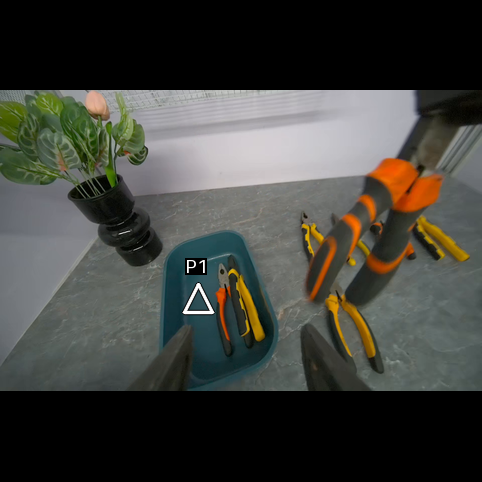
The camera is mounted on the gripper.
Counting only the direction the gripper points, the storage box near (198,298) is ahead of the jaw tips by 19.2 cm.
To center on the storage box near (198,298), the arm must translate left.
